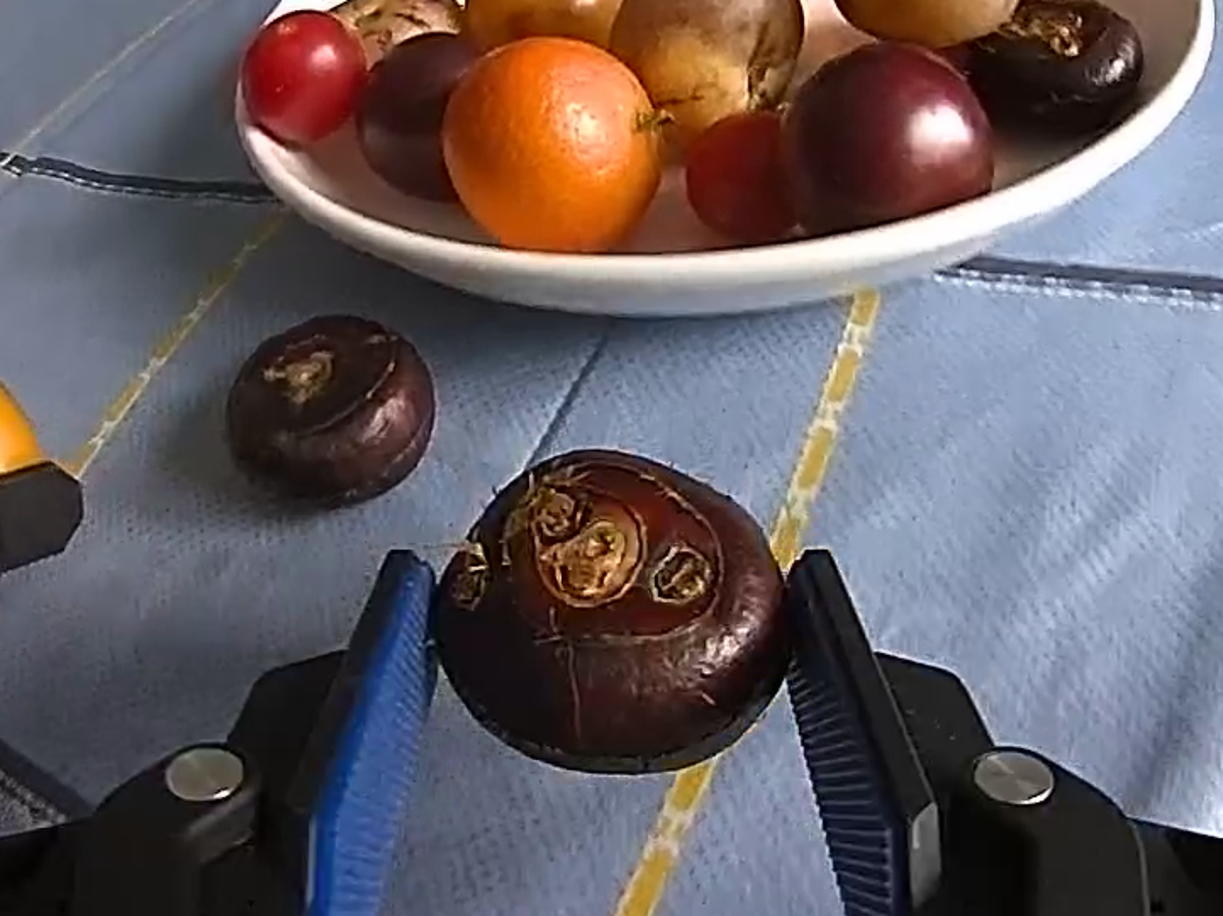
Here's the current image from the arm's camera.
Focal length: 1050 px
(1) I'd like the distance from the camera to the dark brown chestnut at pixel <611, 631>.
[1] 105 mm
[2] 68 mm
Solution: 1
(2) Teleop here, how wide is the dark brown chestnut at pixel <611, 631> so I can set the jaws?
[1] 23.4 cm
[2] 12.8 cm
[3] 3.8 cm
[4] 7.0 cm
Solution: 3
